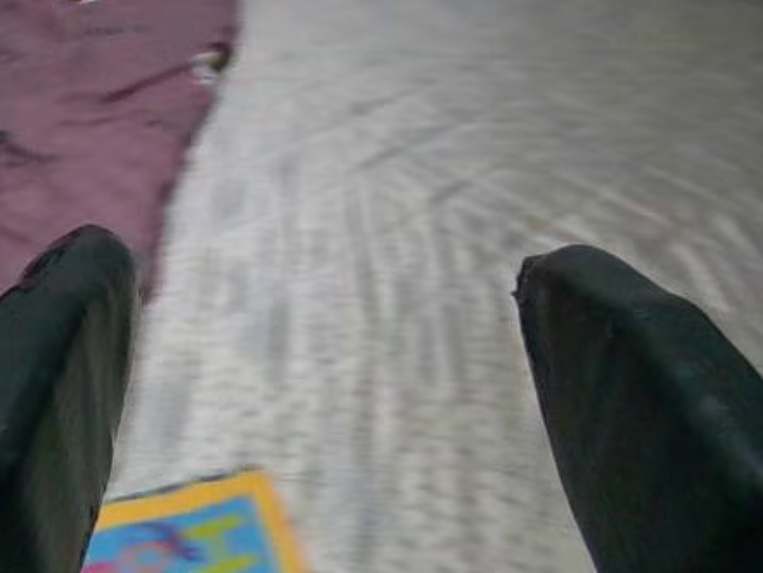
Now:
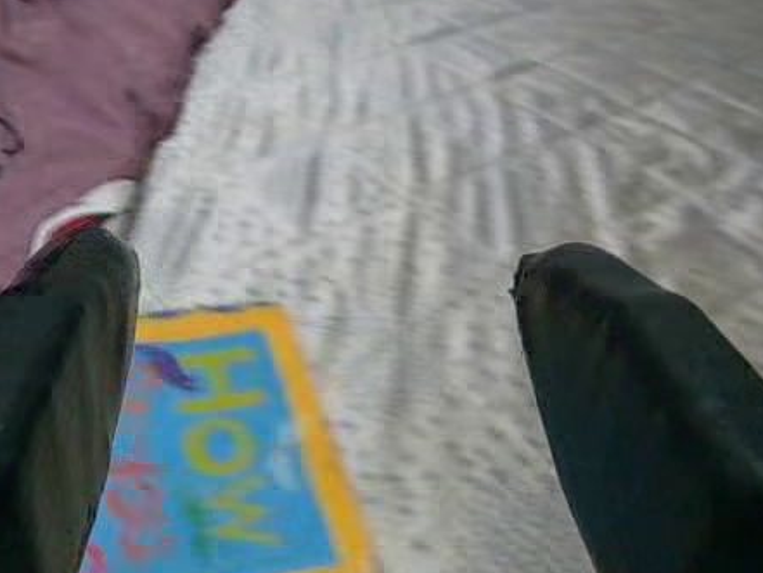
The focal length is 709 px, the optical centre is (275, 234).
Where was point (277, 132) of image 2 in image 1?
[245, 284]
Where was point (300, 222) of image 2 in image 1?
[272, 378]
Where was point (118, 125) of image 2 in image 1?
hidden
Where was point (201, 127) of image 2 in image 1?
[178, 286]
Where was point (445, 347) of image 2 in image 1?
[399, 491]
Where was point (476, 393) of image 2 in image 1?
[427, 535]
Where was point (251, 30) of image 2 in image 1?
[213, 171]
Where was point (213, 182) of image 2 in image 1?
[194, 344]
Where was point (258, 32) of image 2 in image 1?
[220, 172]
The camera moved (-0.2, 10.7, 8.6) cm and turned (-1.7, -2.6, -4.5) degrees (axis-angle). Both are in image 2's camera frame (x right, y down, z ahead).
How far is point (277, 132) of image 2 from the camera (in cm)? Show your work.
Match in image 1: (245, 284)
Lens distortion: small
With the camera's turn undone = (245, 284) rotated by (1.7, 2.6, 4.5) degrees = (274, 262)
Shift in y = 262 − 132 = 130 px
Pixels from centre = 262 − 234 = 28 px
Depth = (focal length × move down − pixels from centre × move ahead) / shift = (709 × 10.7 − 28 × 8.6) / 130 = (7586.3 − 240.8) / 130 = 7345.5 / 130 = 56.5 cm
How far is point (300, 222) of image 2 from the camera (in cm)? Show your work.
Match in image 1: (272, 378)
Lens distortion: small
With the camera's turn undone = (272, 378) rotated by (1.7, 2.6, 4.5) degrees = (294, 357)
Shift in y = 357 − 222 = 135 px
Pixels from centre = 357 − 234 = 123 px
Depth = (focal length × move down − pixels from centre × move ahead) / shift = (709 × 10.7 − 123 × 8.6) / 135 = (7586.3 − 1057.8) / 135 = 6528.5 / 135 = 48.4 cm
